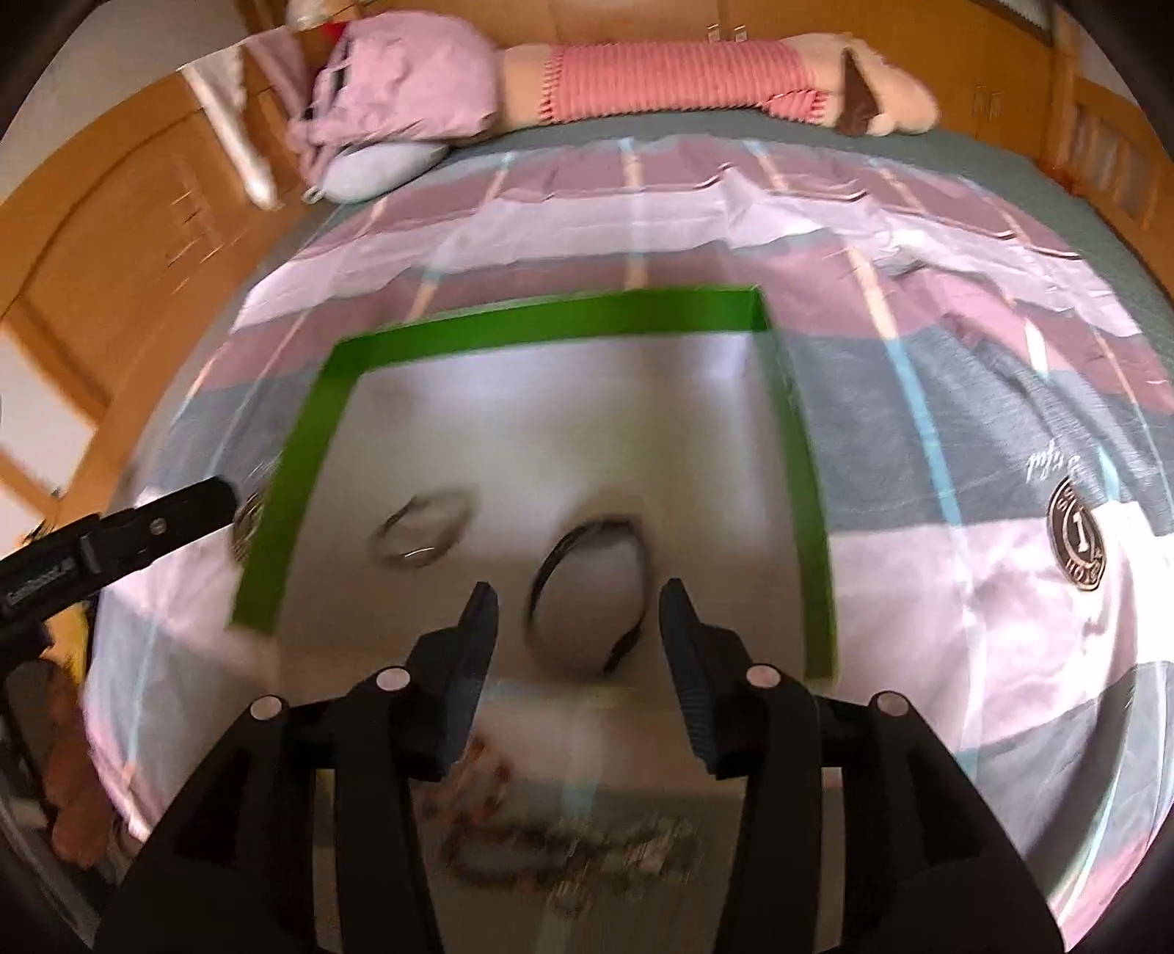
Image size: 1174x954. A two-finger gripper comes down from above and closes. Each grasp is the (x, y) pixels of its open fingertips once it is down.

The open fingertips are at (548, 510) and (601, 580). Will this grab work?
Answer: Yes

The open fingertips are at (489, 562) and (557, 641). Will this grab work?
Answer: No

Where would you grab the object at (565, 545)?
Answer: [[550, 538], [585, 571]]

